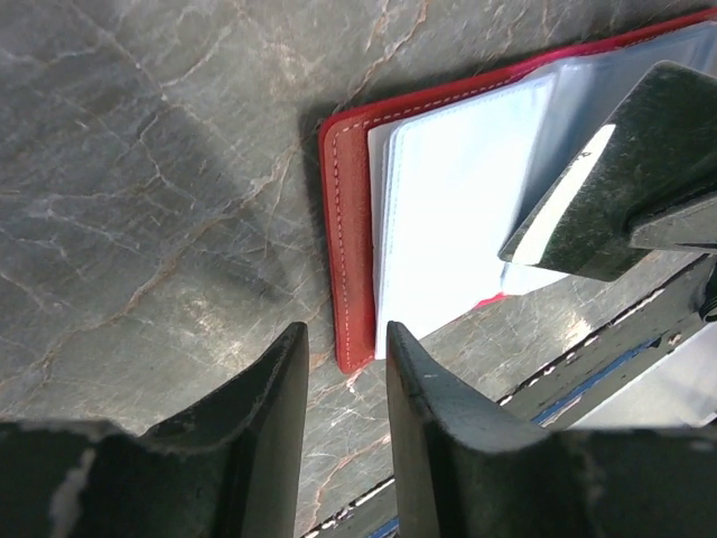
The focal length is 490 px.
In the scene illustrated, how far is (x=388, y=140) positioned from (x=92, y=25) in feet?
0.225

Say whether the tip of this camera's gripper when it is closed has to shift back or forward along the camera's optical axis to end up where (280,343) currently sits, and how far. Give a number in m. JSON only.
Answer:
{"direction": "back", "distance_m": 0.028}

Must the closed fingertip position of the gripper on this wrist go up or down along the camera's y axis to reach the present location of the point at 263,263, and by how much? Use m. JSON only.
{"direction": "up", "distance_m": 0.021}

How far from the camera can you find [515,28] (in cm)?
13.3

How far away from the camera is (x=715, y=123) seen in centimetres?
13.7

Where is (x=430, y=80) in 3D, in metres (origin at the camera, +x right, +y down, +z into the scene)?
(0.019, -0.050, 0.130)

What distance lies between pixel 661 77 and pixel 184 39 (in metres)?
0.118

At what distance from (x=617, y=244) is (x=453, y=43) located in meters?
0.103

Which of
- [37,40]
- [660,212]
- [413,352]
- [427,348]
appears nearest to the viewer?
[37,40]

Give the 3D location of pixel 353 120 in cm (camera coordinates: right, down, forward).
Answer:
(-0.1, -3.7, 11.9)

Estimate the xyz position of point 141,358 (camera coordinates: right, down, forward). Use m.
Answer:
(-0.062, 0.026, 0.138)

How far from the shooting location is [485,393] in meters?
0.274

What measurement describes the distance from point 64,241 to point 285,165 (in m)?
0.054

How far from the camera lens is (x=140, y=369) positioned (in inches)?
5.52

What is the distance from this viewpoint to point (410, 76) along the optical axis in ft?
0.413

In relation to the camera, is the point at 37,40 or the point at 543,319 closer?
the point at 37,40

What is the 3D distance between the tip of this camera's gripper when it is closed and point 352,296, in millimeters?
13

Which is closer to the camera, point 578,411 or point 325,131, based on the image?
point 325,131

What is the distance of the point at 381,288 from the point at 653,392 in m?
0.418

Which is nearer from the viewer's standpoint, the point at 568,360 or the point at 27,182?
the point at 27,182

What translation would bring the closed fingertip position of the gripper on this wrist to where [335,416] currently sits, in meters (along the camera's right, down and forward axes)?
(-0.006, 0.045, 0.060)

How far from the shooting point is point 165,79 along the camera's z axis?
0.321 ft

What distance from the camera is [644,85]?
5.06 inches

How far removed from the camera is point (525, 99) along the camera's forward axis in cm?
14.1

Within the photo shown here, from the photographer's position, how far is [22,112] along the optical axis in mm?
89

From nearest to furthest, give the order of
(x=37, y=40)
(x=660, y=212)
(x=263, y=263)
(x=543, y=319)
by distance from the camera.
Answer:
1. (x=37, y=40)
2. (x=263, y=263)
3. (x=660, y=212)
4. (x=543, y=319)
